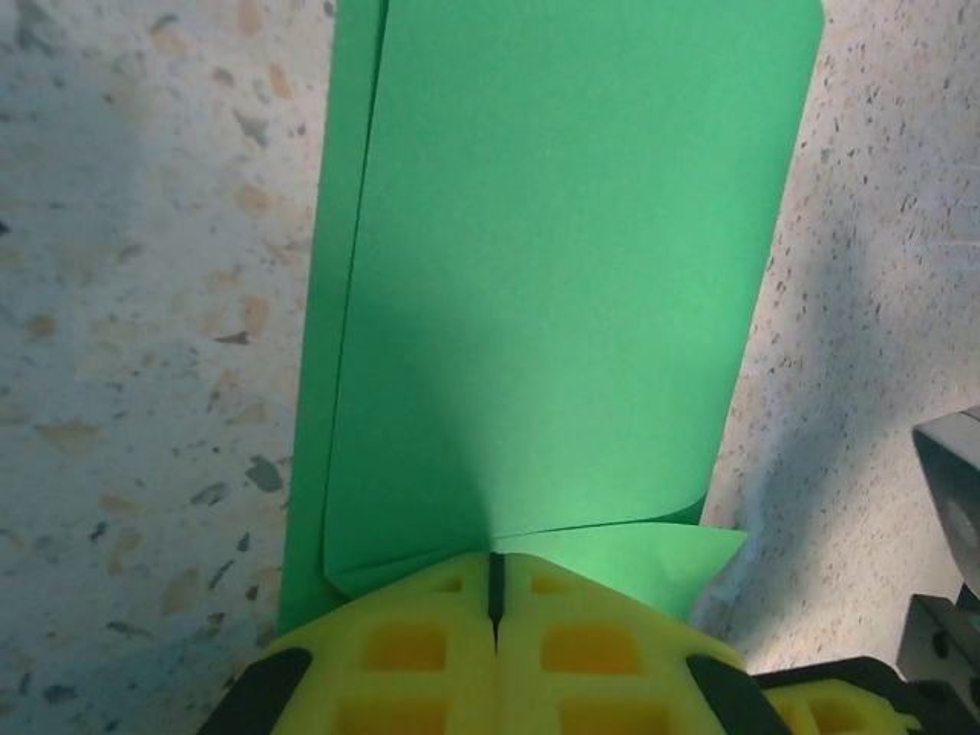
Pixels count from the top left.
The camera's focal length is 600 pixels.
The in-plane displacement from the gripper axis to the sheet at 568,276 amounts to 1.0 cm to the right and 4.4 cm up.
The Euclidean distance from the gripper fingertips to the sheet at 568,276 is 4.9 cm.
